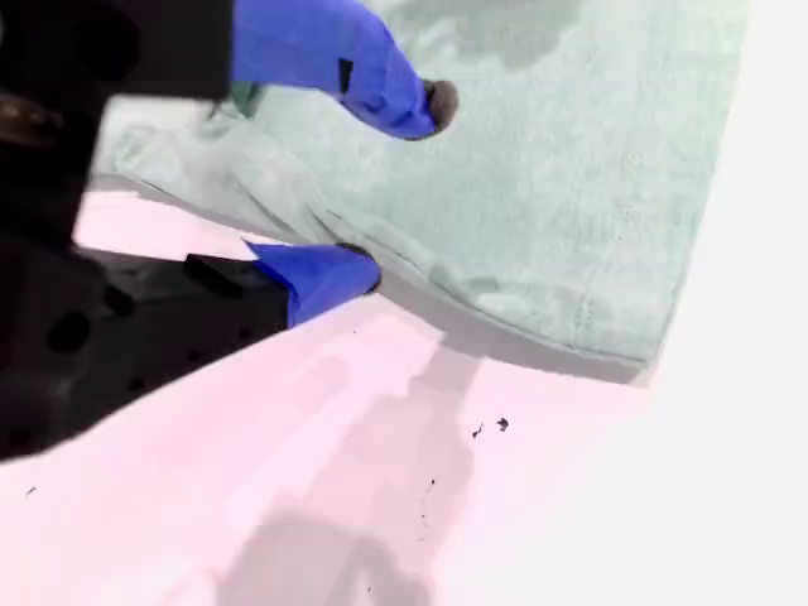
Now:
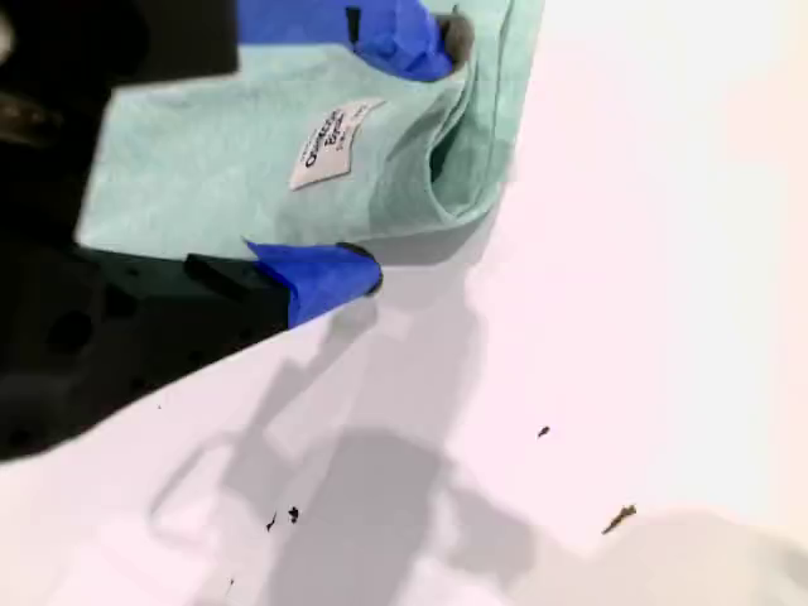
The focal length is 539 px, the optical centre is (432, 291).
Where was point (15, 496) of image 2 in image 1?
[172, 421]
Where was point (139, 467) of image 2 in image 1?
[318, 394]
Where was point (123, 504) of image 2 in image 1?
[298, 426]
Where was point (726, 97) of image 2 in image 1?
out of view
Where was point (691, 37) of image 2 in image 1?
out of view
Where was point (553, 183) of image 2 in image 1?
[765, 171]
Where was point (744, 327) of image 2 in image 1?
out of view
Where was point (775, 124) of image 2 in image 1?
out of view
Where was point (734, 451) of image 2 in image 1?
out of view
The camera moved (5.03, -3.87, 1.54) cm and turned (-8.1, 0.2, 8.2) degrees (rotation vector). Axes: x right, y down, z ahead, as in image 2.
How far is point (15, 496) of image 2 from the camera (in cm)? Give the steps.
Match in image 1: (172, 421)
Lens distortion: too large to triangulate
Depth ≈ 18.1 cm
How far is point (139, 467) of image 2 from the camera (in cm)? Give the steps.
Match in image 1: (318, 394)
Lens distortion: too large to triangulate
Depth ≈ 15.7 cm
